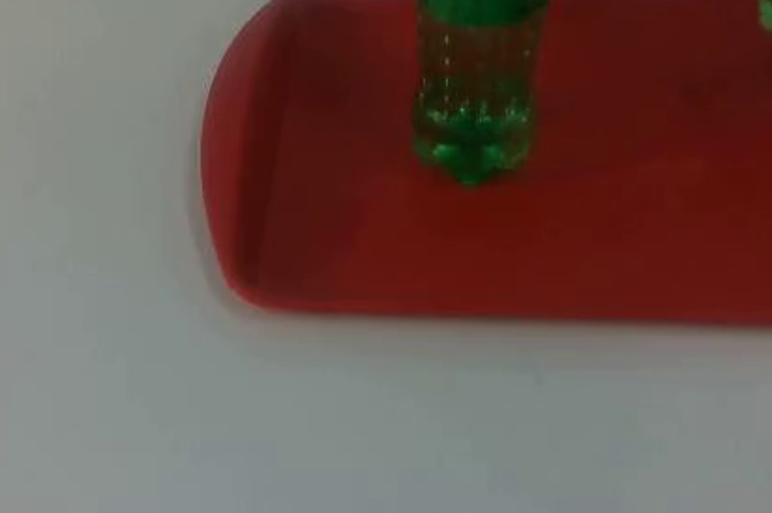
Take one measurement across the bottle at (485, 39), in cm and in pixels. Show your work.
Physical size ≈ 5.5 cm
Opposite edges: (418, 38), (538, 41)
Size in the image = √((538 − 418)² + (41 − 38)²) = 120 px
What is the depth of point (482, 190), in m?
0.573
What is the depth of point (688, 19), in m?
0.654
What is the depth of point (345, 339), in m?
0.519
